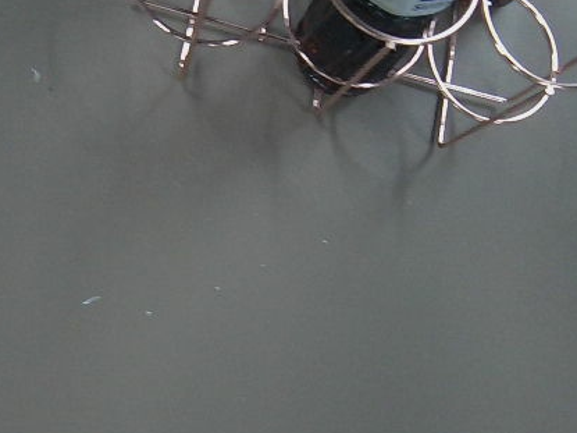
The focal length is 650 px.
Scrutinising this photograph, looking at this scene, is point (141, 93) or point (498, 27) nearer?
point (141, 93)

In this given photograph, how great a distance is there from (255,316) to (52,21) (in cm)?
21.4

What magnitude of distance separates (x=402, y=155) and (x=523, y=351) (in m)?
0.153

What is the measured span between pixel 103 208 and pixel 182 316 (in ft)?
0.258

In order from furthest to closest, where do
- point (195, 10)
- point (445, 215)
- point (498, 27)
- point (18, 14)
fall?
point (498, 27) → point (445, 215) → point (195, 10) → point (18, 14)

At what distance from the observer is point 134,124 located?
387 millimetres

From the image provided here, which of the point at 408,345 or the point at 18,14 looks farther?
the point at 408,345

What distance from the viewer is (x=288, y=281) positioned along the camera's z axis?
399mm

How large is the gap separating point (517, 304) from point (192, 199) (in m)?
0.228

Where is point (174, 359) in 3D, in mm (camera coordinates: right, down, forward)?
(-66, 83, 372)

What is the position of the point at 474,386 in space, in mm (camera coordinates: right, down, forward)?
(121, 110, 422)

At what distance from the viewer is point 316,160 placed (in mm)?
416

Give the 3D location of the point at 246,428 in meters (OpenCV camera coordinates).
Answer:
(-0.025, 0.125, 0.378)

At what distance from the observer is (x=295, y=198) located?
408 mm

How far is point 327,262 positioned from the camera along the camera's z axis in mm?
407

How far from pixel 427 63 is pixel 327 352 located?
208mm

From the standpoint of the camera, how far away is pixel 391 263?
1.375 feet

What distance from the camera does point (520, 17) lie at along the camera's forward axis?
1.563 ft

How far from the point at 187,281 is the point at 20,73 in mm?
156

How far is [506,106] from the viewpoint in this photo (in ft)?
1.514

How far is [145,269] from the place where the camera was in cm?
37.5

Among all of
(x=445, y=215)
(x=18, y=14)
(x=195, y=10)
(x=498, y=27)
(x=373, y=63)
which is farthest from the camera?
(x=498, y=27)
